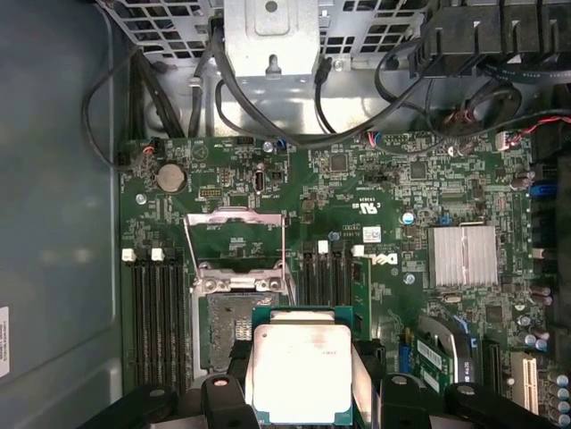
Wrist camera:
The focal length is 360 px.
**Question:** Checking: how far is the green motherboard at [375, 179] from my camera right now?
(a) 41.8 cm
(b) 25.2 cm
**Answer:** (b) 25.2 cm

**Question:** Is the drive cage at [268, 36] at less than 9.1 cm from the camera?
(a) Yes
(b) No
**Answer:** (b) No

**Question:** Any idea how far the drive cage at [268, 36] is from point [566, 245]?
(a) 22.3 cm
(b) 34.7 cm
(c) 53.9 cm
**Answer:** (a) 22.3 cm

